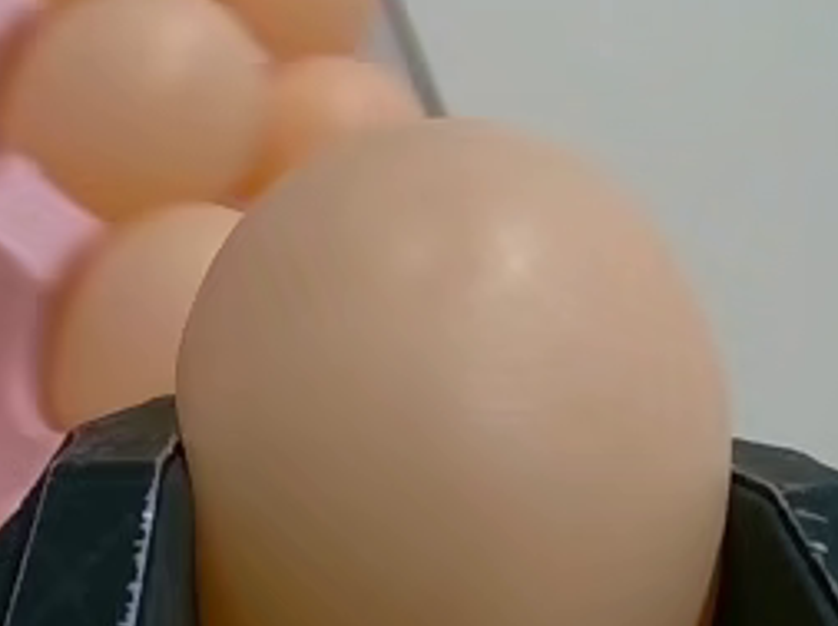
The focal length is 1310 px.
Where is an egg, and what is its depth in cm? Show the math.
Location: (455, 412)
Edges: (195, 515), (729, 457)
Size in the image = √((729 − 195)² + (515 − 457)²) = 537 px
Real size ≈ 3.5 cm
Depth = focal length × real size ÷ size in the image = 1310 × 3.5 ÷ 537 = 8.5 cm
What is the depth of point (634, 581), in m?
0.08
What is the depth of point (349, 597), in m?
0.08
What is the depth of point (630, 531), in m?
0.08
